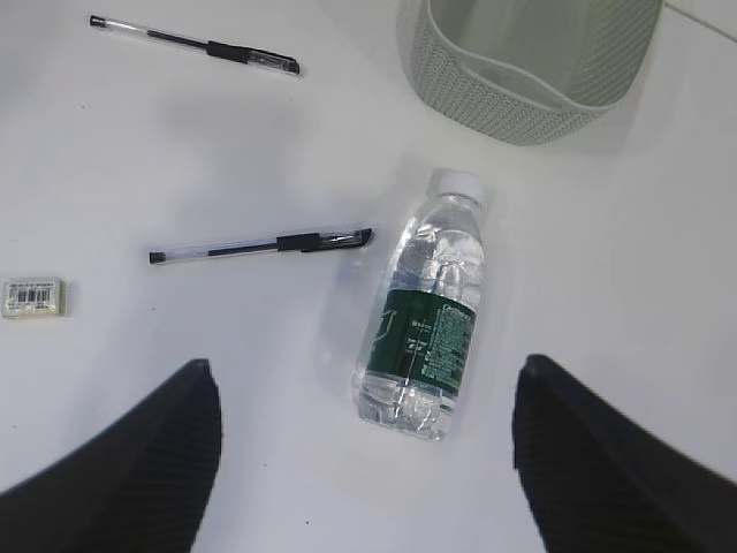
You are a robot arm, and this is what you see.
From where the camera sits, does pixel x=568, y=419 lie nearer than pixel x=489, y=177?
Yes.

How far apart, point to point, are pixel x=684, y=272 and pixel x=584, y=121, in inches? Tell me briefly.
It's about 6.4 in.

Distance of pixel x=584, y=121 from the lens, in inches? Tell me briefly.
Maybe 15.1 in.

Could you check which is nearer to the camera, pixel x=651, y=182 or pixel x=109, y=146? Tell me briefly.
Pixel x=109, y=146 is the nearer one.

What's the depth of pixel x=684, y=272 in this frame, in inches? Tell me briefly.
17.8 in or so.

Give the 3D distance separating pixel x=651, y=182 and pixel x=568, y=419. Give it in inches. Tell me briefly.
That's roughly 17.1 in.

